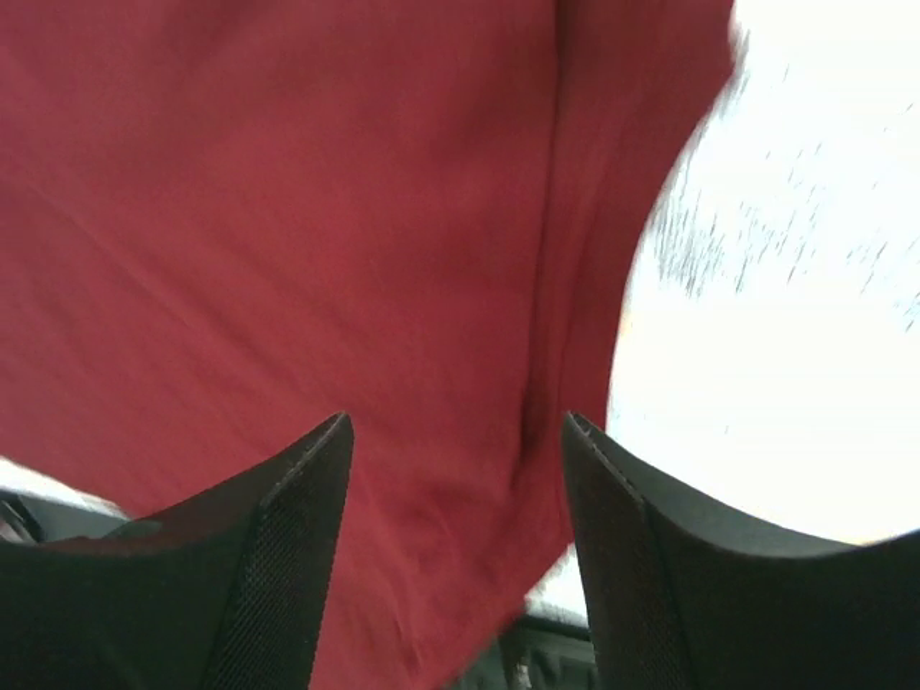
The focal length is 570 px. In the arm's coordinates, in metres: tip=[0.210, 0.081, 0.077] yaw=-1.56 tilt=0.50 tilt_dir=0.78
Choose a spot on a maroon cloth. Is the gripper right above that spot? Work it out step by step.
Maroon cloth: pixel (282, 214)
Going straight down, the gripper lands at: (525, 315)
Error right in the picture ≈ -0.101 m
Error up in the picture ≈ 0.027 m
Picture right, in the arm's axes = (cos(yaw), sin(yaw)) = (cos(-1.56), sin(-1.56)) = (0.011, -1.000)
Picture up, in the arm's axes = (-sin(yaw), cos(yaw)) = (1.000, 0.011)
Move = error right · picture right + error up · picture up = -0.101 · (0.011, -1.000) + 0.027 · (1.000, 0.011) = (0.026, 0.101) m
Target = tip + move = (0.210, 0.081) + (0.026, 0.101) = (0.236, 0.182) m
Distance to move = √(0.026² + 0.101²) = 0.104 m
Lined up (within 0.02 m)? 0.104 ≥ 0.02, so no
